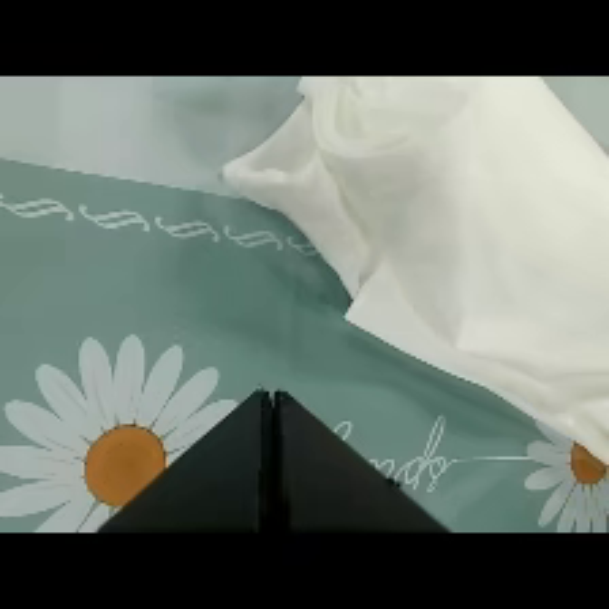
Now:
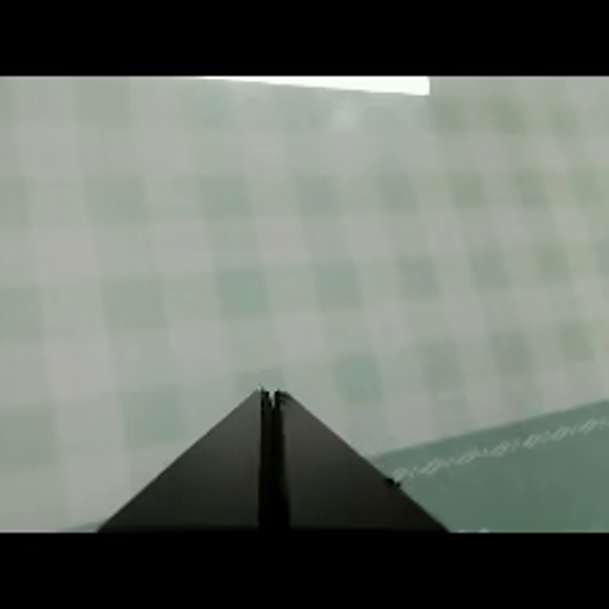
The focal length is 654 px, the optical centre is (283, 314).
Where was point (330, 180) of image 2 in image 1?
out of view
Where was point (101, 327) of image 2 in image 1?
out of view
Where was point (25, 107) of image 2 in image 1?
out of view
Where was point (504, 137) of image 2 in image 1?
out of view
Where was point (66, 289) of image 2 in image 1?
out of view
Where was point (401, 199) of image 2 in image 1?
out of view
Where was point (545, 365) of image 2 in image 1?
out of view
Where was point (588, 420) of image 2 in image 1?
out of view
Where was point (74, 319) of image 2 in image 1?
out of view
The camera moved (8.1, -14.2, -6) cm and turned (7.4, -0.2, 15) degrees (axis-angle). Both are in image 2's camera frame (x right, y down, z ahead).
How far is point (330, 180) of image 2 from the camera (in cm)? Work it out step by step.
In image 1: out of view, so can't triangulate
Depth by eye ~ 52.1 cm
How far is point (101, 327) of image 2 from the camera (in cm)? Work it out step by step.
In image 1: out of view, so can't triangulate
Depth by eye ~ 41.7 cm
